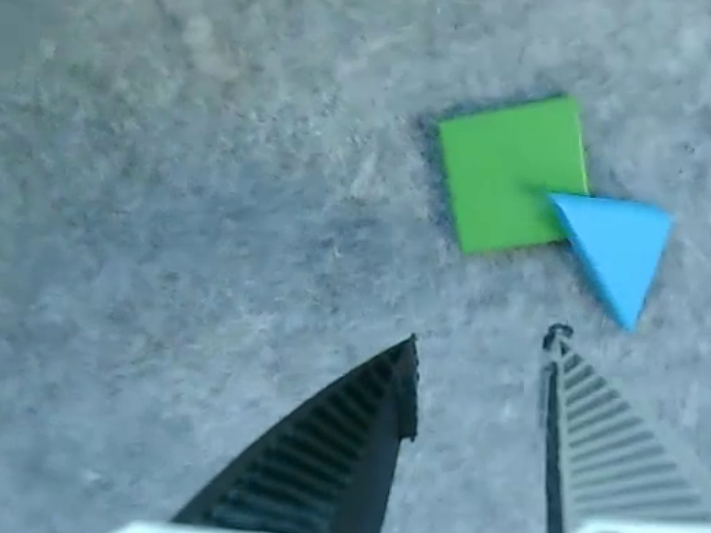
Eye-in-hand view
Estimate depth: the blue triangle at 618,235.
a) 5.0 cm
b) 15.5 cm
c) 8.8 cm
b) 15.5 cm
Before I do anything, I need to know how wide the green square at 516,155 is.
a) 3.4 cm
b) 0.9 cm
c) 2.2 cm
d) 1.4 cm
a) 3.4 cm
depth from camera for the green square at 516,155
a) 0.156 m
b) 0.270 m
a) 0.156 m
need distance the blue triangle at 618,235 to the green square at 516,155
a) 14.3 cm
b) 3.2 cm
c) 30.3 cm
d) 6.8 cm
b) 3.2 cm
